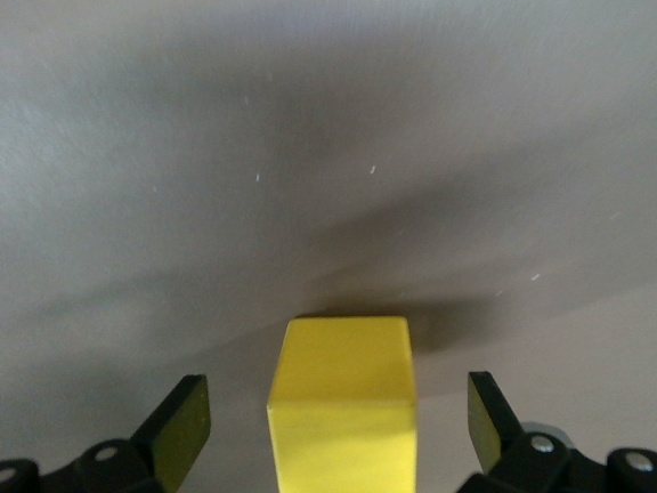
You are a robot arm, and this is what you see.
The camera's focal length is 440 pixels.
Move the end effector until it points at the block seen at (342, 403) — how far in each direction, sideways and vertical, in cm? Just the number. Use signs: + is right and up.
(0.2, -0.1)
